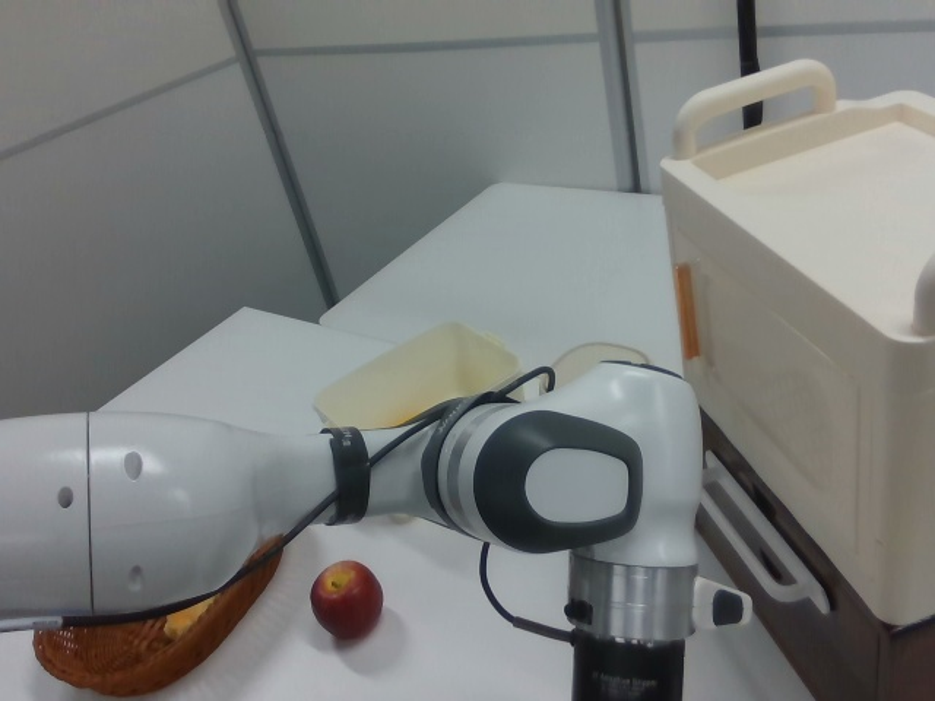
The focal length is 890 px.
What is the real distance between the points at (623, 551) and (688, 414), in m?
0.10
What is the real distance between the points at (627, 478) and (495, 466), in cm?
8.4
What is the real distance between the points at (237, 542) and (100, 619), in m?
0.08
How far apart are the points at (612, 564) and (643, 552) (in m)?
0.02
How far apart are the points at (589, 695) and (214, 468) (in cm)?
29.5
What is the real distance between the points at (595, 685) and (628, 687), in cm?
2.3
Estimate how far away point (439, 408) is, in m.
0.66
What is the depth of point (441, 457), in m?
0.59
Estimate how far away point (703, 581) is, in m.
0.59
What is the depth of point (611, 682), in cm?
57.7
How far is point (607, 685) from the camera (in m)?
0.58
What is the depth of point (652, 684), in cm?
57.3
